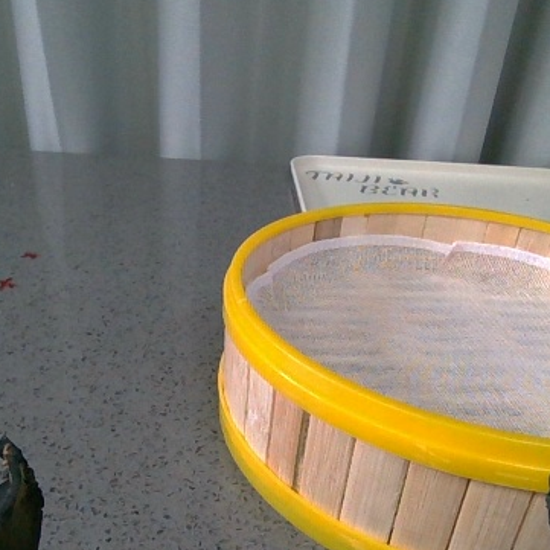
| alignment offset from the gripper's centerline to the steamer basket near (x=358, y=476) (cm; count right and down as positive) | (3.1, 6.1) |
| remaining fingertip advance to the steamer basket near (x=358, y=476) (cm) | 7.6 |
